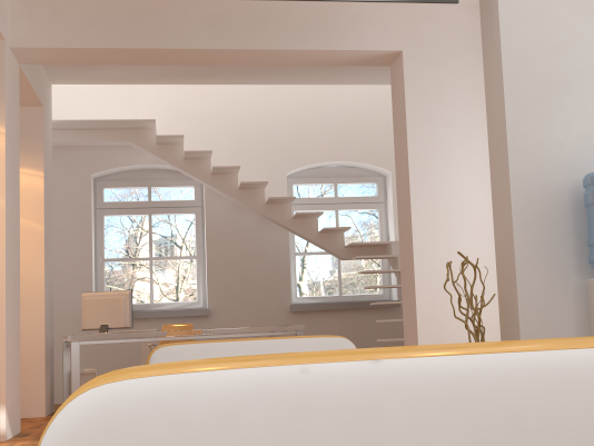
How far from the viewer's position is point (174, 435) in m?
0.86

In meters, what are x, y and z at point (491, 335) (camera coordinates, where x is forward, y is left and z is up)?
(8.06, -1.60, -0.93)

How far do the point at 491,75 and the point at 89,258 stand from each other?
685cm

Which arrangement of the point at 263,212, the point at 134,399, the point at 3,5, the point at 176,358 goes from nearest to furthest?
the point at 134,399
the point at 176,358
the point at 3,5
the point at 263,212

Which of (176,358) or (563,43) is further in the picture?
(563,43)

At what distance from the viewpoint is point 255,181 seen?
1084 cm

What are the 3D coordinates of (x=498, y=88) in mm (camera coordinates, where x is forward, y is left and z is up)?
(5814, -1206, 805)

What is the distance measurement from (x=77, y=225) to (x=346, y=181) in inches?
130

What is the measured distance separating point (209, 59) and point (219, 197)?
370 centimetres

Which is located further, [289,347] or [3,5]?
[3,5]

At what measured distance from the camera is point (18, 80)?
27.2ft

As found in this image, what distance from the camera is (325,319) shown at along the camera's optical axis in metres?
11.9

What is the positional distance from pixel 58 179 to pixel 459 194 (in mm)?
5444

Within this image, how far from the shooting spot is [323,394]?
88cm

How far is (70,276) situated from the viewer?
1160 cm

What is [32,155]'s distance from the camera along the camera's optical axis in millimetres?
9798

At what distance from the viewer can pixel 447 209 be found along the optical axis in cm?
814

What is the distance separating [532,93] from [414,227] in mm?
2507

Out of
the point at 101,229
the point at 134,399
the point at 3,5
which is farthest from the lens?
the point at 101,229

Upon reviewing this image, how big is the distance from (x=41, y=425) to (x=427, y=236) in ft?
11.9

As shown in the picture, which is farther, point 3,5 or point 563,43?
point 3,5

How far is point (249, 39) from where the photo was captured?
810 cm

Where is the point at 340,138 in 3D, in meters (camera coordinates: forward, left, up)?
(12.16, -0.55, 1.04)
